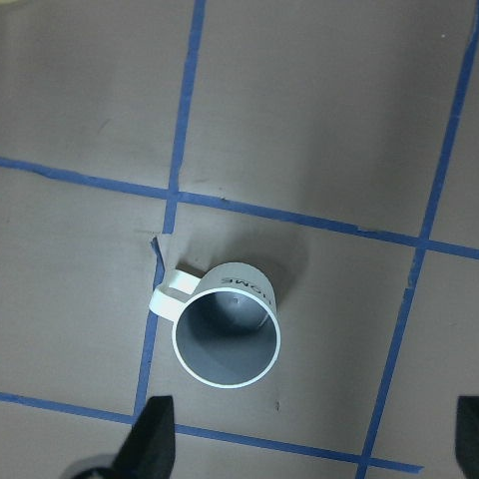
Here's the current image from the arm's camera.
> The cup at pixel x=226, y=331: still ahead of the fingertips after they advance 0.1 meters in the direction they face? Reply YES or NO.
YES.
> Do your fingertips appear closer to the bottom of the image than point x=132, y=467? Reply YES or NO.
NO.
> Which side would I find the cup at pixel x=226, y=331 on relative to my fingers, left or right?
It's left for the cup at pixel x=226, y=331.
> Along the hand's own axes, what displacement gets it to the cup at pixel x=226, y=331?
The gripper should go 0.063 meters to the left, 0.063 meters down and 0.285 meters forward.
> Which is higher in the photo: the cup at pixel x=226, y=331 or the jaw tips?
In the photo, the cup at pixel x=226, y=331 appears higher than the jaw tips.
